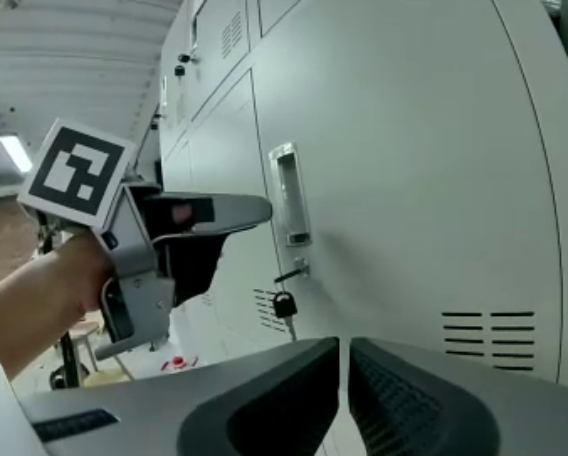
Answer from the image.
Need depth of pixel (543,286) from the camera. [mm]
106mm
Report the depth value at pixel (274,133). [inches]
11.9in
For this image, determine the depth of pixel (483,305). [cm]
13.9cm
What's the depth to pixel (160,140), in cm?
79.9cm
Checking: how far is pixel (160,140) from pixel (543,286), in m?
0.952m
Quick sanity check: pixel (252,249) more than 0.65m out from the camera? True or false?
false
